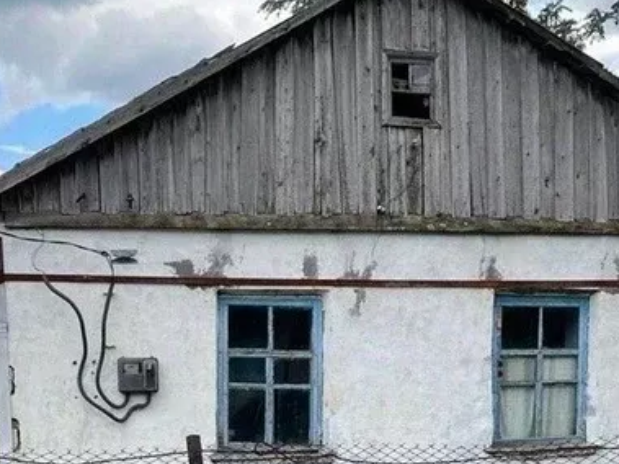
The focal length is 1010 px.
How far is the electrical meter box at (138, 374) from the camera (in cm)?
862.5
